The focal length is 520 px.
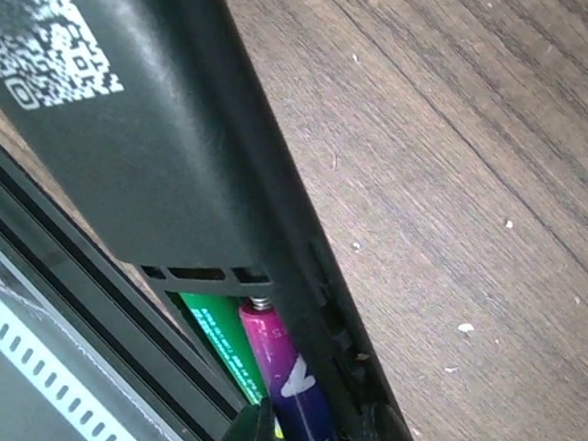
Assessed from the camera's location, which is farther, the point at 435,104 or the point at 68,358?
the point at 68,358

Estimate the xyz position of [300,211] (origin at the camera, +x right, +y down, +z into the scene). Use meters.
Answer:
(0.001, -0.001, 0.070)

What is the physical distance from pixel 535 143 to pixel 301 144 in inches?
3.65

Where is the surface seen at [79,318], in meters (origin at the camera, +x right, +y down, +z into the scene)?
(-0.125, 0.058, 0.309)

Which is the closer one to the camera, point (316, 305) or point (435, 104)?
point (316, 305)

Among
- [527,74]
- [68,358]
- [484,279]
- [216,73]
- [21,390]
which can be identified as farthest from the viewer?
[21,390]

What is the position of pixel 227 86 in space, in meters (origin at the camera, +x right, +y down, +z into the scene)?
(-0.007, -0.015, 0.058)

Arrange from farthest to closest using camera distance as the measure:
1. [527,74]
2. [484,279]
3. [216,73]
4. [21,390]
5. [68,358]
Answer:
[21,390]
[68,358]
[484,279]
[527,74]
[216,73]

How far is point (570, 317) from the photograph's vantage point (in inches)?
7.66

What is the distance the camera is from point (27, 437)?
37.0cm

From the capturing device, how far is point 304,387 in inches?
3.27

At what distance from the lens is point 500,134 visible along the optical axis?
18.7cm

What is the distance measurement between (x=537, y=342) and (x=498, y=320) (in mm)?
18

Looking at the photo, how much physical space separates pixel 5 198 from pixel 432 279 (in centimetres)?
24.1

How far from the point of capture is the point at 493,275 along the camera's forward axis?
0.665 feet

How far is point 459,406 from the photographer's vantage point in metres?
0.226

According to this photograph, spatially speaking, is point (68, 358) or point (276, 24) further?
point (68, 358)

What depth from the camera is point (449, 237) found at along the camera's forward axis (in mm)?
206

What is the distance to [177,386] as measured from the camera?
0.963ft

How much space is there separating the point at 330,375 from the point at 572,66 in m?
0.148

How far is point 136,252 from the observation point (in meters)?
0.077

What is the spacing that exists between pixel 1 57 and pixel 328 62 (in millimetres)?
159

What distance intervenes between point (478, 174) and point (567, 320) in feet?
0.225
